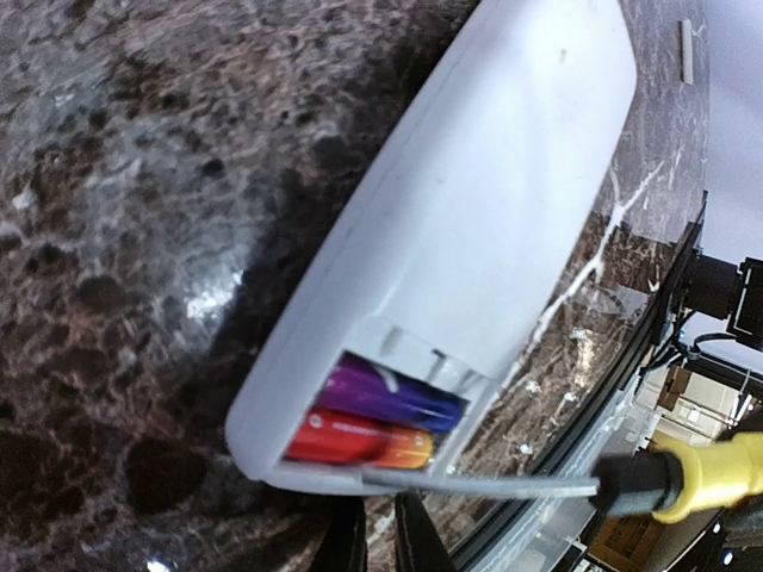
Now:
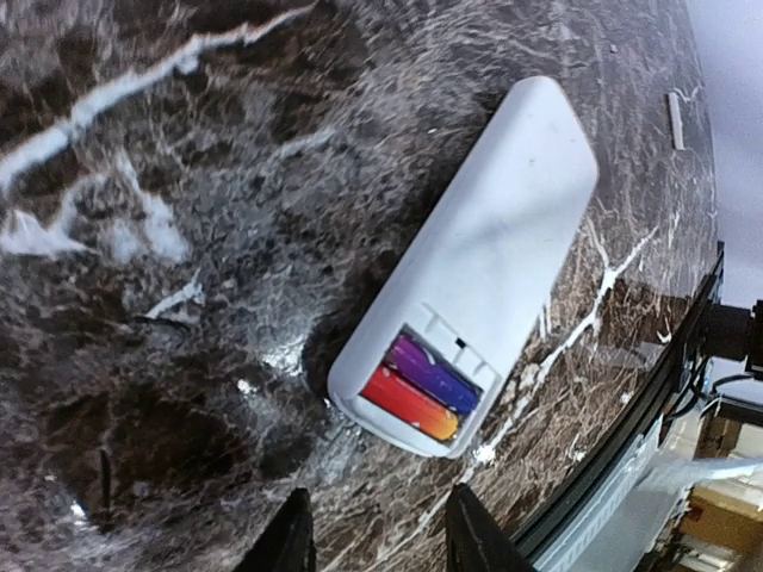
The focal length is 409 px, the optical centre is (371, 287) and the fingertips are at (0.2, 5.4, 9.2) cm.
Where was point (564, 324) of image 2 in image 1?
[569, 268]
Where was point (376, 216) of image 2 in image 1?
[310, 75]
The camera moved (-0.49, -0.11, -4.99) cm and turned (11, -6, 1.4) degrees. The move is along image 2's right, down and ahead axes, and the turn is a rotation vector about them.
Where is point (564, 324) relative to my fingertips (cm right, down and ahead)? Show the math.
Match in image 1: (569, 268)
Lens distortion: large, but it mostly cancels out here
With the camera's turn undone = (569, 268) rotated by (-11, 6, -1.4) degrees = (627, 342)
Shift in x = 627 - 564 = 63 px
Pixels from centre = 627 - 371 = 256 px
Depth = (focal length * move right - pixels from centre * move ahead) / shift = (409 * (-0.49) - 256 * (-4.99)) / 63 = (-200.41 - (-1277.44)) / 63 = 1077.03 / 63 = 17.1 cm
Right of the camera ~ 8.8 cm
Down from the camera ~ 1.7 cm
Offset = (right, down, depth) - fingertips = (8.8, 1.7, 17.1) - (0.2, 5.4, 9.2) = (8.6, -3.7, 7.9) cm
Is that point where the fingertips would close? no
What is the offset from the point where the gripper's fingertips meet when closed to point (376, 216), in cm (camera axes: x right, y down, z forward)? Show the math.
Match in image 1: (310, 75)
Lens distortion: too large to triangulate
Depth by eye ~ 11.1 cm
Right of the camera = (x - centre x) * depth / focal length = (376 - 371) * 11.1 / 409 = 0.1 cm
Down from the camera = (y - centre y) * depth / focal length = (216 - 287) * 11.1 / 409 = -1.9 cm
Offset = (right, down, depth) - fingertips = (0.1, -1.9, 11.1) - (0.2, 5.4, 9.2) = (-0.1, -7.3, 1.9) cm
Is that point where the fingertips would close? no
